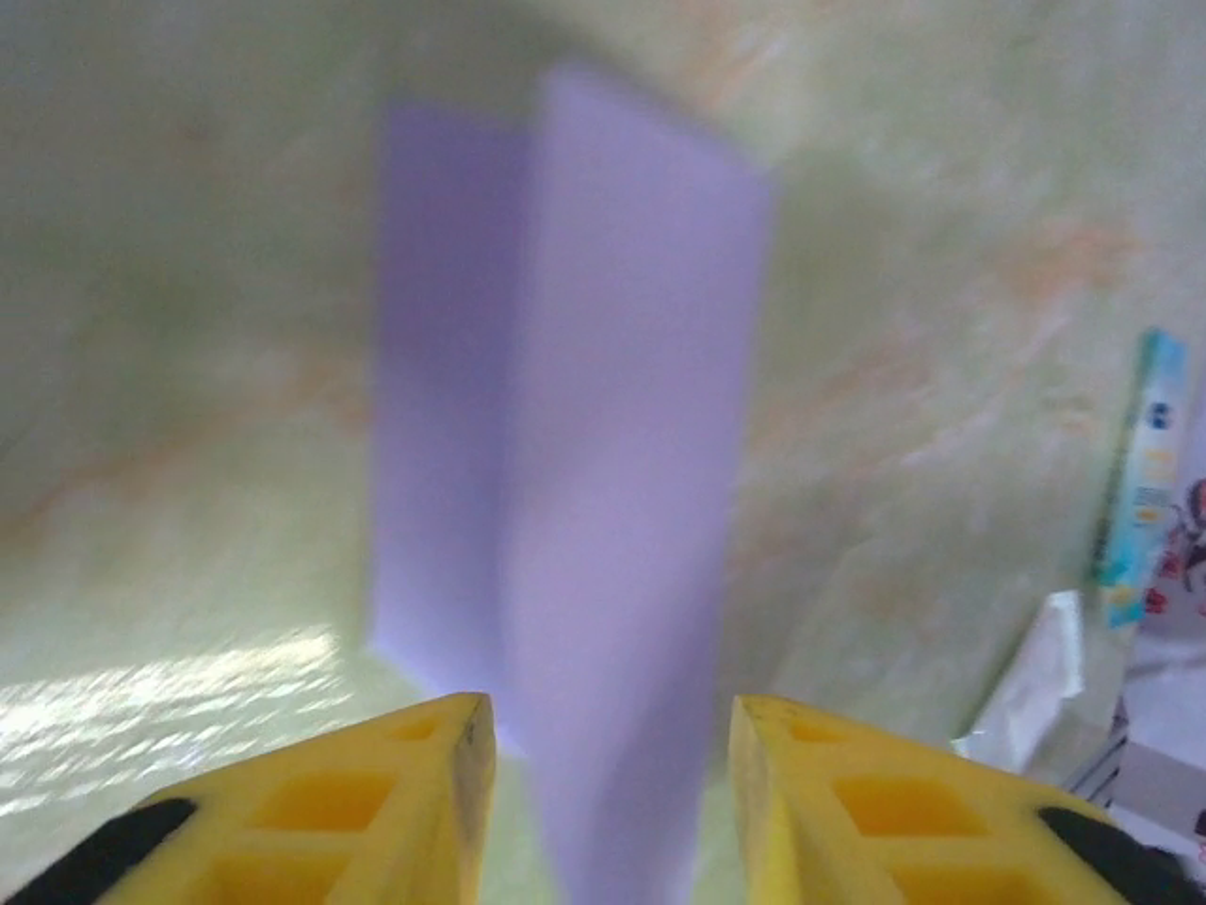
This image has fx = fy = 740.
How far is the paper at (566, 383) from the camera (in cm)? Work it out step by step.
True size: about 18.3 cm
Opposite edges: (550, 852), (578, 66)
Apparent size = sqrt((578 - 550)^2 + (852 - 66)^2) = 786 px
Distance = focal length * true size / apparent size = 740 * 18.3 / 786 = 17.2 cm
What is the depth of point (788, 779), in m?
0.070
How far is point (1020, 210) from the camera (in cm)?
27.9
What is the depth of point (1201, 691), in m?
0.565
